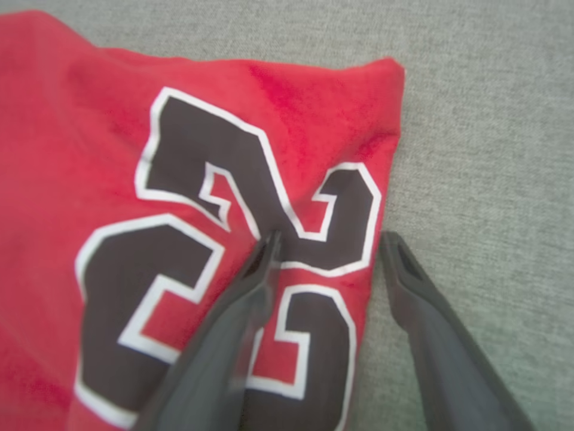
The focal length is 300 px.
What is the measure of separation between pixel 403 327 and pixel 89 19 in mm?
230

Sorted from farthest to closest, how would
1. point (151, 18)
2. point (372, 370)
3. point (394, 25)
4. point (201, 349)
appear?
point (151, 18) → point (394, 25) → point (372, 370) → point (201, 349)

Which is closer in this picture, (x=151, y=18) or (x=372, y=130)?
(x=372, y=130)

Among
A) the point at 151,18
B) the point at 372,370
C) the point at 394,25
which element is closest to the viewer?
the point at 372,370

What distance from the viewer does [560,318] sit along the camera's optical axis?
0.247 feet

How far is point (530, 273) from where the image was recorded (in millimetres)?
80

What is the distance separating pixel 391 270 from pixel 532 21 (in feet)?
0.38

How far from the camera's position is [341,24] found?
0.413ft

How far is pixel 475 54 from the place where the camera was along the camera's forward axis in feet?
0.34

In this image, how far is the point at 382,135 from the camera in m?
0.10

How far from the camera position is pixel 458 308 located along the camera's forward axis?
0.275 feet

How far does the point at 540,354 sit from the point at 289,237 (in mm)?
81

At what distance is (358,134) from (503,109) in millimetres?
54

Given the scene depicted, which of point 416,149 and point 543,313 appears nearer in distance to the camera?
point 543,313

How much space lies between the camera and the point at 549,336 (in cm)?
7.5

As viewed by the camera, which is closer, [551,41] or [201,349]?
[201,349]

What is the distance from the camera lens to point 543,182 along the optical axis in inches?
3.36

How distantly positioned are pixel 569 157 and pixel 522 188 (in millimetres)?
19

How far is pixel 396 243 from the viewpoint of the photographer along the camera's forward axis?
3.54 inches

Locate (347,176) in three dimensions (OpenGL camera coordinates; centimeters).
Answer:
(2.1, 1.3, -9.8)

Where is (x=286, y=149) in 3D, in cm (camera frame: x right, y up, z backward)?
(0.0, 2.2, -9.9)

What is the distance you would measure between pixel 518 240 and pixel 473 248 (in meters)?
0.01

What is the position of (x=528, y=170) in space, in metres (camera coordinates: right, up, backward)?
(0.079, 0.015, -0.088)
